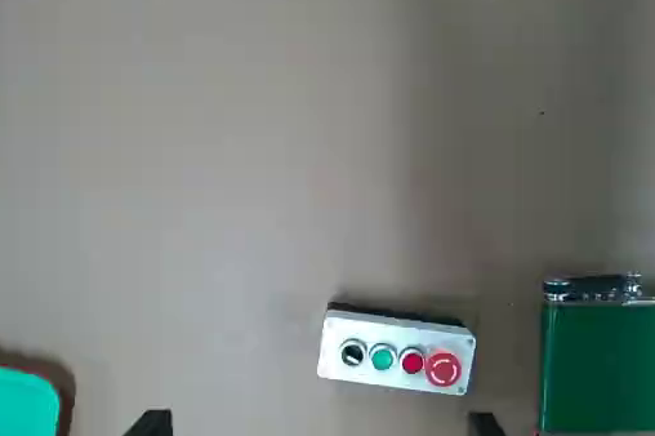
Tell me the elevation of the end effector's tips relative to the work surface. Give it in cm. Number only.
45.2
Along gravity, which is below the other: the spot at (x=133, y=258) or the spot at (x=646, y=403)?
spot at (x=133, y=258)
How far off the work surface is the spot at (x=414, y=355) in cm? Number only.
7.5
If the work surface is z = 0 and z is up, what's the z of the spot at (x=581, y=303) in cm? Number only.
5.8
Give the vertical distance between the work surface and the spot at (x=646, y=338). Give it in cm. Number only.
6.3
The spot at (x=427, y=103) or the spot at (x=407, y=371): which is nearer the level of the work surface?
spot at (x=427, y=103)
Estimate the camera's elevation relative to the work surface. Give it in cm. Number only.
59.8
